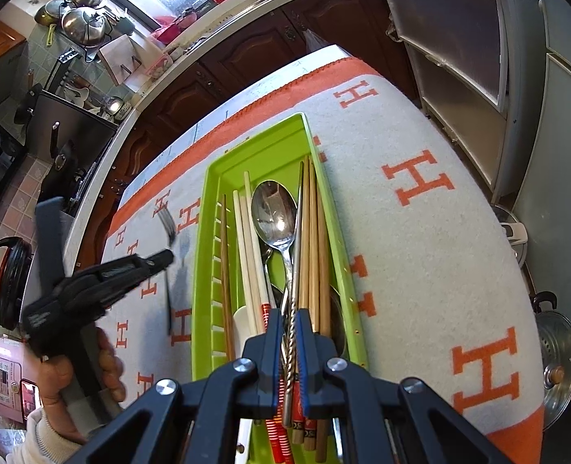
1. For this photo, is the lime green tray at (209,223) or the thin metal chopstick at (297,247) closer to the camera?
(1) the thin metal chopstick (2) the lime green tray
1
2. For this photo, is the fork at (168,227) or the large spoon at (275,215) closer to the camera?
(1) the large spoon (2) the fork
1
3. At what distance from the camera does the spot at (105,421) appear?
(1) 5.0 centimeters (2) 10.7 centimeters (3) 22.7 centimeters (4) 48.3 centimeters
2
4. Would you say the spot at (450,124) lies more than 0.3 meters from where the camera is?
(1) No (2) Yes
2
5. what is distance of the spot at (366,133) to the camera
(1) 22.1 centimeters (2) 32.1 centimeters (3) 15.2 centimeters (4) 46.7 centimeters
1
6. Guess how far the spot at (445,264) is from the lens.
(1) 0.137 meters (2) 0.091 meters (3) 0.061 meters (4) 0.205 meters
1
